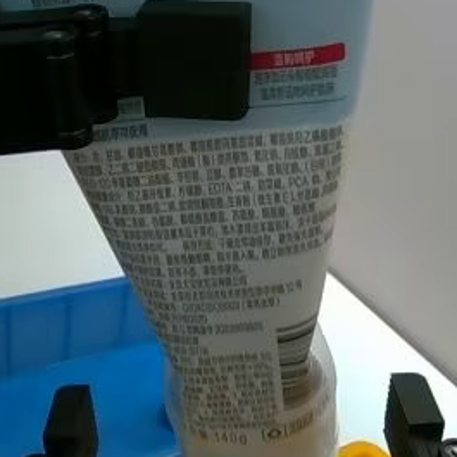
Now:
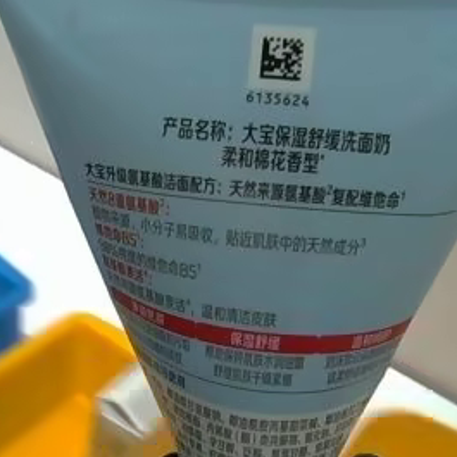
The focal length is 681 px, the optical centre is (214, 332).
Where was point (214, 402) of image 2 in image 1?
moved
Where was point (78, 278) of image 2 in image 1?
[353, 392]
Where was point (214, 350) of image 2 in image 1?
moved
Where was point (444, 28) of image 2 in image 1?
out of view
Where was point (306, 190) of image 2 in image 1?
moved
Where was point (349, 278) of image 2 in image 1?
moved
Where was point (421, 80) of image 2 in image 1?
out of view
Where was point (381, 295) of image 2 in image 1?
moved
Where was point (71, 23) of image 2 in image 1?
out of view
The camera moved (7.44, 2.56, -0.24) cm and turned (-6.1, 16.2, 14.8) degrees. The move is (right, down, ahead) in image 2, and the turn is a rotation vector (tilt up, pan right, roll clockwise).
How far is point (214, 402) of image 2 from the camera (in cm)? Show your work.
In image 1: it moved, so can't triangulate
Depth ≈ 10.8 cm
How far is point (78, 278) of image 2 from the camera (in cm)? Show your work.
In image 1: (353, 392)
Lens distortion: small
Corrected for the turn = (353, 392) rotated by (6.1, -16.2, -14.8) degrees = (161, 307)
Disparity in x = 161 − 78 = 83 px
Pixels from centre = 161 − 214 = -53 px
Depth = (focal length × move right − pixels from centre × move ahead) ÷ disparity = (681 × 7.44 − (-53) × (-0.24)) ÷ 83 = (5066.64 − 12.72) ÷ 83 = 5053.92 ÷ 83 = 60.9 cm
